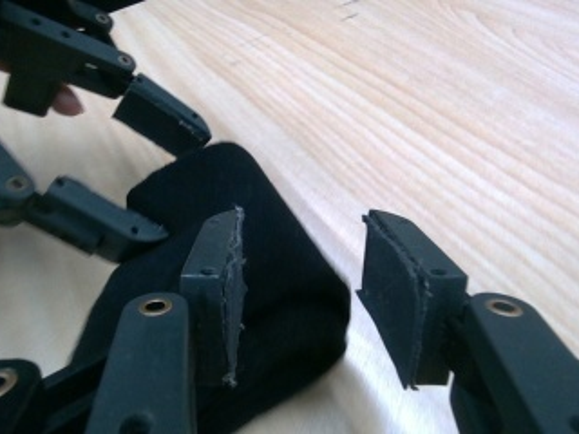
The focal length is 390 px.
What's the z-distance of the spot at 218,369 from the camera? about 7.1 centimetres
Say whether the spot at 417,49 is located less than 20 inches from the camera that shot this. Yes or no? yes
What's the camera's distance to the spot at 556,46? about 25.2 centimetres
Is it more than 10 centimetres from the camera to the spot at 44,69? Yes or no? yes
